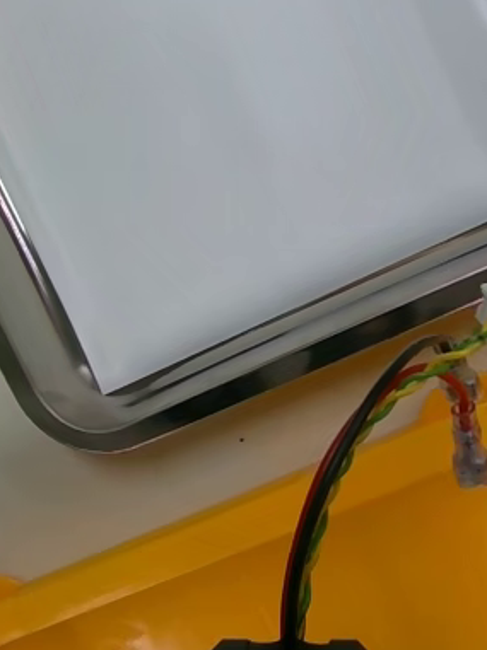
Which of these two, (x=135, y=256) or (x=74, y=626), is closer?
(x=135, y=256)

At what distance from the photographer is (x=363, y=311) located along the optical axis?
0.257 m

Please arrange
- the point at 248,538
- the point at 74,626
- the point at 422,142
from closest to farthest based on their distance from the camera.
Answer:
the point at 248,538, the point at 422,142, the point at 74,626

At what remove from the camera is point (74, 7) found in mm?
279

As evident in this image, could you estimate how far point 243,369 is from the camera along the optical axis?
0.265 m

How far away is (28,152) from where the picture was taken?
0.961 ft

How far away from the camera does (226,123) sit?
0.900 ft

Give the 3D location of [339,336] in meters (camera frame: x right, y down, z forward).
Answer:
(0.036, 0.005, 0.251)

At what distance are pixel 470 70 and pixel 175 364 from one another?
0.552 feet

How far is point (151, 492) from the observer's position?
313 millimetres

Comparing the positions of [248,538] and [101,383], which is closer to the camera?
[248,538]

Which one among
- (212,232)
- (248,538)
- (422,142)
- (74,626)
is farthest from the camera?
(74,626)

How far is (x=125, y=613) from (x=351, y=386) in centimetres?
15.4

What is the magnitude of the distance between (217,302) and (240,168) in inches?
2.22

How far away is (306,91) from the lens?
0.266 metres

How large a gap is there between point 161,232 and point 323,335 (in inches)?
3.29

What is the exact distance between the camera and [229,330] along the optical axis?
288 mm

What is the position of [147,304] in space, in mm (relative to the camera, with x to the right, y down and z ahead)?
(-41, -9, 293)

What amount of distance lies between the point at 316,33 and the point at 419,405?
15.6cm

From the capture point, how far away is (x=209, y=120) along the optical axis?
275 mm

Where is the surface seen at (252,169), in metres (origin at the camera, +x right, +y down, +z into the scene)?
(0.004, -0.063, 0.275)

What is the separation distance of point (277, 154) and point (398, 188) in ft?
0.166

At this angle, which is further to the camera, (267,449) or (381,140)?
(267,449)
